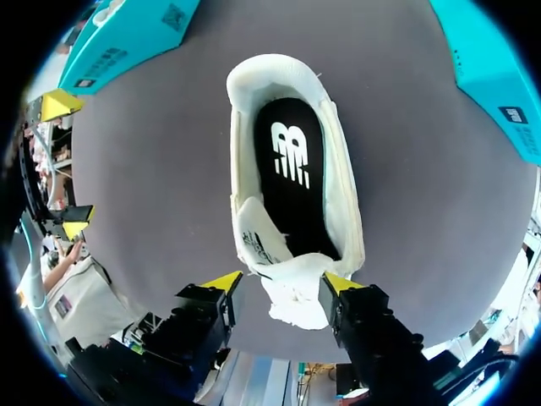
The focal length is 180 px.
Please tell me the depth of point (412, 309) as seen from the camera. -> 238 mm from the camera.
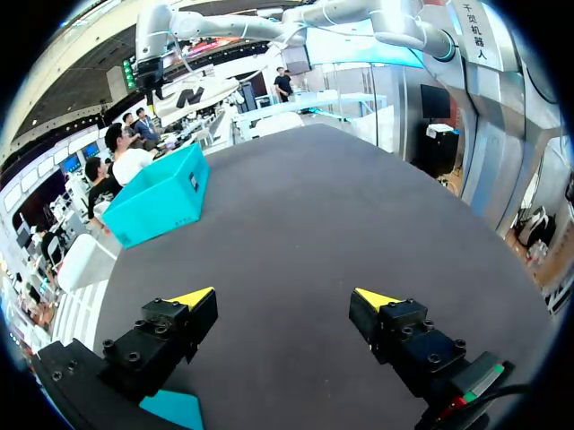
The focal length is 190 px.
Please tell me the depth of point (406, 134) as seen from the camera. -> 1463 mm from the camera.
